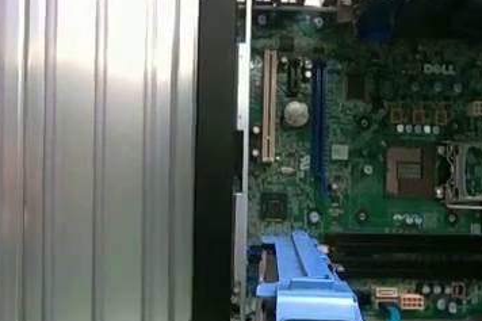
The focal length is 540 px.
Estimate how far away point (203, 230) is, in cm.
26.5
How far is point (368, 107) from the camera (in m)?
0.43
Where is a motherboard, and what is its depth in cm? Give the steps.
Position in the image: (359, 121)
Edge pixels: (377, 308), (384, 44)
Apparent size = sqrt((384 - 377)^2 + (308 - 44)^2) = 264 px
Real size: about 21.2 cm
Distance from the camera = focal length * real size / apparent size = 540 * 21.2 / 264 = 43.4 cm
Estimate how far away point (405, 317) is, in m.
0.44
